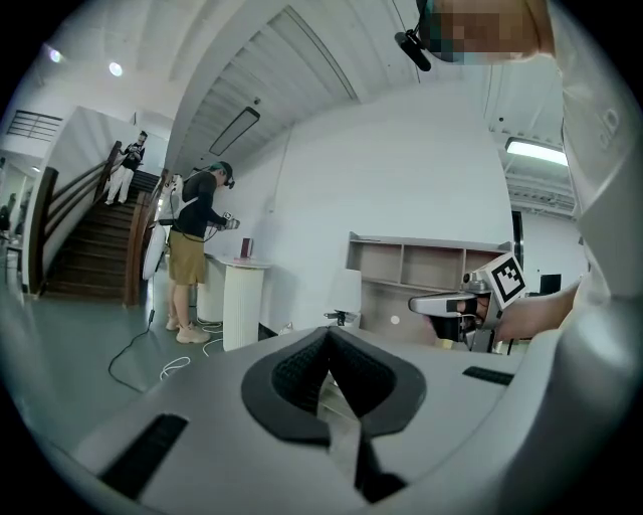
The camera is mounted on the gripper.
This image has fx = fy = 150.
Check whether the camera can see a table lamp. no
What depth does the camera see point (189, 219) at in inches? 36.6 inches.
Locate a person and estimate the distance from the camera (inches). (192, 251), 38.2 inches
